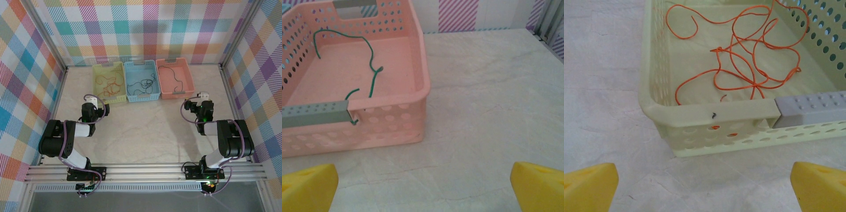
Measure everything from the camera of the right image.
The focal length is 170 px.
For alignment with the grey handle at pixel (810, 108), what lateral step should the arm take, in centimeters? right: 5.1 cm
